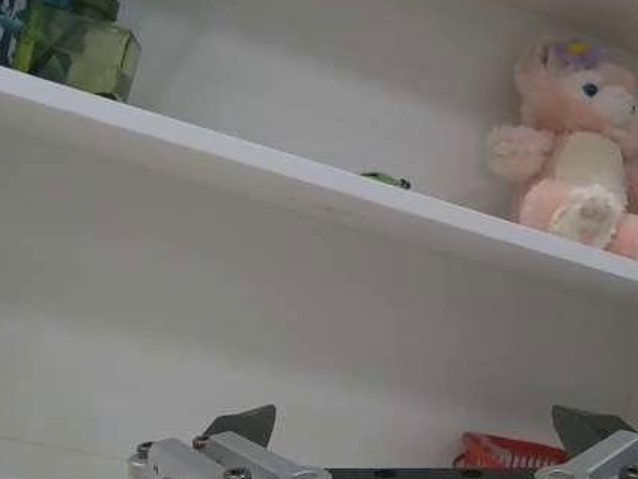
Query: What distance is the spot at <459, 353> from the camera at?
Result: 74.4cm
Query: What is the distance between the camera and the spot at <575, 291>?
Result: 74.5cm
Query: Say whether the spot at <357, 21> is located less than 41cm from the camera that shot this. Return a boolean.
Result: false
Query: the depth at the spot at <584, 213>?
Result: 53.1cm
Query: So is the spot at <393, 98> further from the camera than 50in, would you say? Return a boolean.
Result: false
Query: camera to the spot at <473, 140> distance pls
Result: 75.8cm
